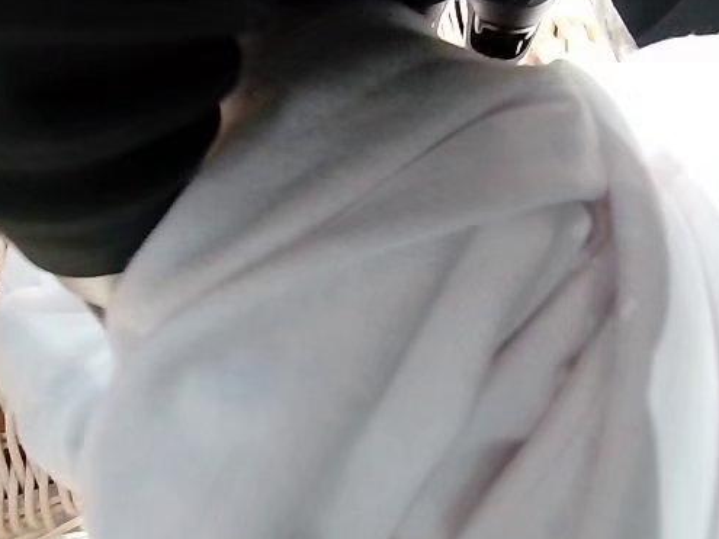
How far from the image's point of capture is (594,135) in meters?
0.083

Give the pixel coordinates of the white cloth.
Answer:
[452, 337]

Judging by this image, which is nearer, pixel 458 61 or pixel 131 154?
pixel 131 154

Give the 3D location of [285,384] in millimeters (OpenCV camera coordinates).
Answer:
(-11, 18, 69)

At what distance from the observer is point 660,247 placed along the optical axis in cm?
8.3

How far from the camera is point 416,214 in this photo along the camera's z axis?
7.3 centimetres

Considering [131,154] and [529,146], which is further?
[529,146]

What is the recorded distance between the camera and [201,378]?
0.227 feet

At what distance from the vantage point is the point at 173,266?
2.74 inches

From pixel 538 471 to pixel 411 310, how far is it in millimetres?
33

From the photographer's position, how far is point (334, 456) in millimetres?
70

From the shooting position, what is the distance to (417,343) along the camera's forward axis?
2.90 inches

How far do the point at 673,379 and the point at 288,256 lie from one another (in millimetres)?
68

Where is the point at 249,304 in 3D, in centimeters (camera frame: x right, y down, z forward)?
(-1.7, 0.5, 7.0)

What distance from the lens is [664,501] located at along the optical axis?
75 millimetres

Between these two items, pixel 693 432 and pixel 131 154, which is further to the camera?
pixel 693 432

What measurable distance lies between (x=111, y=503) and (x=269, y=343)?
0.114ft
